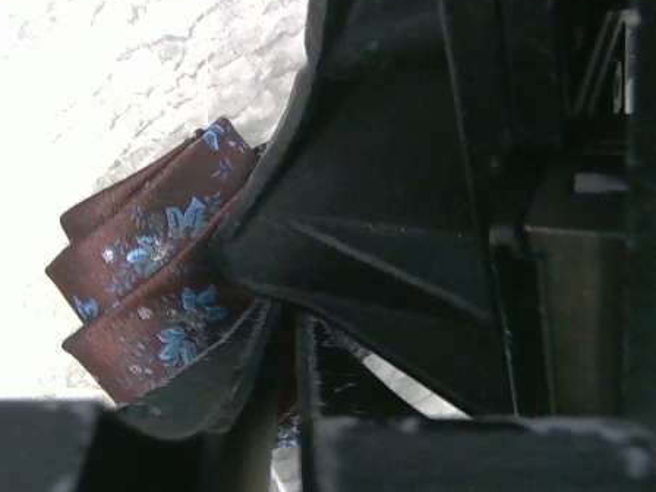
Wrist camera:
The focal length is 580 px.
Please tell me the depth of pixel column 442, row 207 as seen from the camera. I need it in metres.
0.087
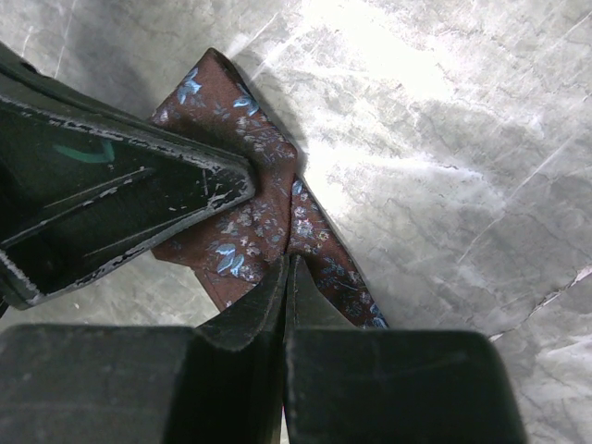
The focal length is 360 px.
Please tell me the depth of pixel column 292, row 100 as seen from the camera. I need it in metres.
0.139
